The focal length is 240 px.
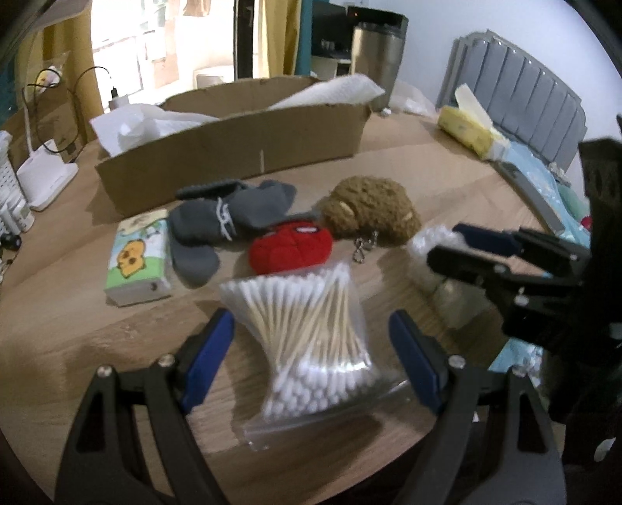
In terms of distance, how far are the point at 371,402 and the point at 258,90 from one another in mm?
328

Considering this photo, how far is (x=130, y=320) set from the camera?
12.3cm

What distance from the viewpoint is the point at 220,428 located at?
94 mm

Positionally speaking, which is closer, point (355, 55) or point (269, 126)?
point (269, 126)

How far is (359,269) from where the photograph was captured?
0.535ft

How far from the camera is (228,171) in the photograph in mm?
197

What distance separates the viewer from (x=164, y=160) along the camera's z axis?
0.152 m

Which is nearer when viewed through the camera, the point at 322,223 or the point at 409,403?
the point at 409,403

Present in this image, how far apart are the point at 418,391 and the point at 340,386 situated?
0.034 metres

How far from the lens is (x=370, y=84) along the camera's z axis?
0.190m

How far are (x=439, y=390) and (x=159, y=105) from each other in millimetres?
339

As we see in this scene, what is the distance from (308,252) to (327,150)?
0.466 feet

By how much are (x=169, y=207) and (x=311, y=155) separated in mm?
146

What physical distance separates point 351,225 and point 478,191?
21.1cm

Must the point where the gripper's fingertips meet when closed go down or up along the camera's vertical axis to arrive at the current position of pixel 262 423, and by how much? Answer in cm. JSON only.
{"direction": "down", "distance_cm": 4.6}

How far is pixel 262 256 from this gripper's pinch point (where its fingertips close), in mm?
41

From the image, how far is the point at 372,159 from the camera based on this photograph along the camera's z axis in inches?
10.04

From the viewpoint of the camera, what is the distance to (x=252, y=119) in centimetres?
16.1

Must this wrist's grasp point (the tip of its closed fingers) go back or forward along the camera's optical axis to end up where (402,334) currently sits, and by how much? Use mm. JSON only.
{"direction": "back", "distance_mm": 35}

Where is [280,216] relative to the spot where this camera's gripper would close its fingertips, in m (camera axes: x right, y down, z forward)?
(-0.019, -0.057, 0.024)

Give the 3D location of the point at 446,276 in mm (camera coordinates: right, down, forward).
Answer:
(84, 16, 129)

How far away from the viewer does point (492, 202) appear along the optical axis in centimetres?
23.3

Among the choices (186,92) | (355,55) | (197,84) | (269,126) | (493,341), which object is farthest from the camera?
(197,84)

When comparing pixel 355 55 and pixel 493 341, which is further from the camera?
pixel 355 55

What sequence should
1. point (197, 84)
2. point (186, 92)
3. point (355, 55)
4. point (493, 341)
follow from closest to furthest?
1. point (493, 341)
2. point (186, 92)
3. point (355, 55)
4. point (197, 84)

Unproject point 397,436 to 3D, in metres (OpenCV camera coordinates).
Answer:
(0.049, 0.104, 0.096)

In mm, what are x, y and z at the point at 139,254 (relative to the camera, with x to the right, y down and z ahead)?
(-110, 2, 126)
